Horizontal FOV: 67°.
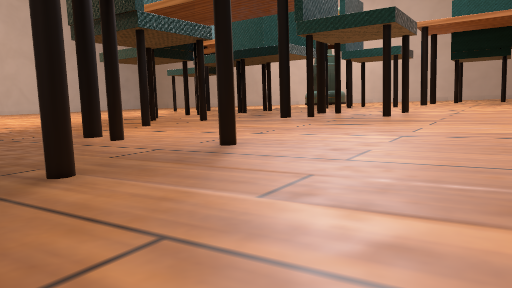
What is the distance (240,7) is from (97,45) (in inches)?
263.08

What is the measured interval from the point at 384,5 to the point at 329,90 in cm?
241.7

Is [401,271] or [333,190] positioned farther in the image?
[333,190]

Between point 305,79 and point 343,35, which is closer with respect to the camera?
point 343,35

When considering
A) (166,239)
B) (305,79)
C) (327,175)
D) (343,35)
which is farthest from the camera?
(305,79)

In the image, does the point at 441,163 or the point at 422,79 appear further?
the point at 422,79

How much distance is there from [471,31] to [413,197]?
3.99m

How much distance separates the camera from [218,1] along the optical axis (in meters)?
0.84

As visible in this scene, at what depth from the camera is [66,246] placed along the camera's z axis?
277 millimetres

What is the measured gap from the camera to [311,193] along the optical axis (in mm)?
406

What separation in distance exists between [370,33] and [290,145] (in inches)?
56.78

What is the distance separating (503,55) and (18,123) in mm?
4101

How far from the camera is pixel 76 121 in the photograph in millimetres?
2631

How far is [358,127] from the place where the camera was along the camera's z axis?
1.26 m

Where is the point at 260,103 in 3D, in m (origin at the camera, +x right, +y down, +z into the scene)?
(0.086, -0.775, 7.364)

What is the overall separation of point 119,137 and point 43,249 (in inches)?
33.80

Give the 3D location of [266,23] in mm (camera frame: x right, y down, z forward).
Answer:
(92, -1060, 3386)

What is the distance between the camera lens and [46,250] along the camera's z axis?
0.887 ft

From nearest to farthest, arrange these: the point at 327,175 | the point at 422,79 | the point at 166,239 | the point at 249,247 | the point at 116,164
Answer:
the point at 249,247 → the point at 166,239 → the point at 327,175 → the point at 116,164 → the point at 422,79

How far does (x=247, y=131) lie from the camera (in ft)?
4.11

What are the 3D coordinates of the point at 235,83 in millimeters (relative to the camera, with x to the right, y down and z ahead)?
(-406, -1199, 7629)

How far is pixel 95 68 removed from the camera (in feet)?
3.98

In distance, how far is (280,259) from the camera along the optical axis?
0.791ft
